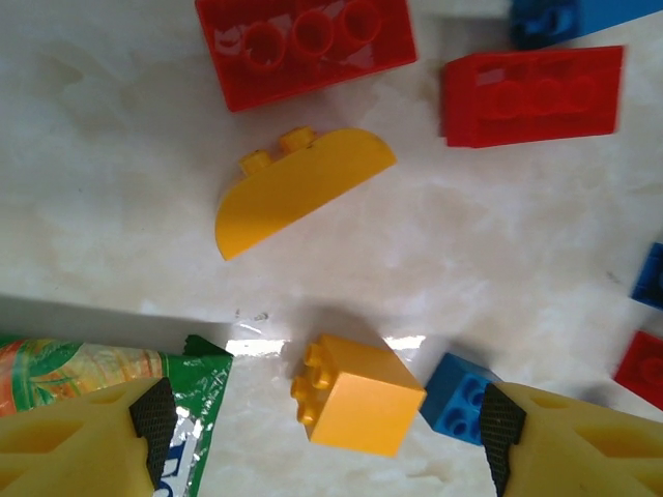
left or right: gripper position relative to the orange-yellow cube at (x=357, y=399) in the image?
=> left
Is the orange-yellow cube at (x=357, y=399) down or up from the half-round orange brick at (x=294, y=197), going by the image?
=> down
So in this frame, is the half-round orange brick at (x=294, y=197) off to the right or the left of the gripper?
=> left
